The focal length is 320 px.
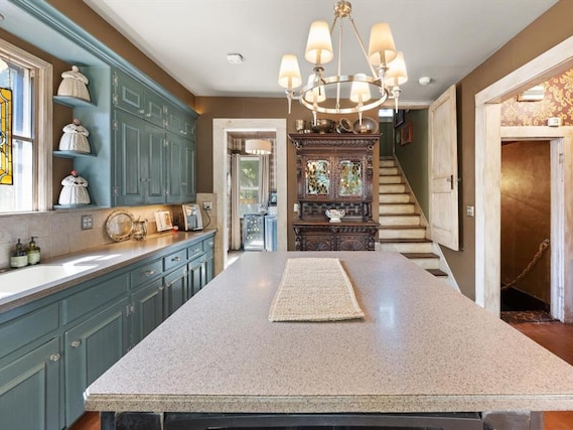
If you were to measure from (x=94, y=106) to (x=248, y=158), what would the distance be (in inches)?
194

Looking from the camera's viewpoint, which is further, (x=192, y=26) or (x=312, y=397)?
(x=192, y=26)

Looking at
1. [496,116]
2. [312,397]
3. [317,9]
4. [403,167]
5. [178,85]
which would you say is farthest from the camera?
[403,167]

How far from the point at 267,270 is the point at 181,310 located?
2.32 feet

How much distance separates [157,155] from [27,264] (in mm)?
1593

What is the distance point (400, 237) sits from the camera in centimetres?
483

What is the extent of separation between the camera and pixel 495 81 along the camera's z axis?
304cm

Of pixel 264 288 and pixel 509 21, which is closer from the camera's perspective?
pixel 264 288

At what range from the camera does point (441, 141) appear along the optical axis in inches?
155

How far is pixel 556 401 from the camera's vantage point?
69cm

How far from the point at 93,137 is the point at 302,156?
2430 mm

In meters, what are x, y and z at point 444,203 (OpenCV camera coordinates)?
(1.95, -0.14, 3.91)

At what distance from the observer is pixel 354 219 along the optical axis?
14.3ft

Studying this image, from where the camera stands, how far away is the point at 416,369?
80 cm

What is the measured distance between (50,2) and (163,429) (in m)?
2.38

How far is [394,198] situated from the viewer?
221 inches

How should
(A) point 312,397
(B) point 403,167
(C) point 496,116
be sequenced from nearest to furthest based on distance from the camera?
(A) point 312,397 < (C) point 496,116 < (B) point 403,167

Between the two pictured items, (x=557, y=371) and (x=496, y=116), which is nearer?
(x=557, y=371)

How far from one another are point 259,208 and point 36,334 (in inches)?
235

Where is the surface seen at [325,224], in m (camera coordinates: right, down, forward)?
(0.50, 0.12, 4.05)

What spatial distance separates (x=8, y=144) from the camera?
2064mm

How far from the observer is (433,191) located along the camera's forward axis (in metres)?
4.27

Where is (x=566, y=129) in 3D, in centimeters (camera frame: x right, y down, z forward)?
(300, -92, 337)
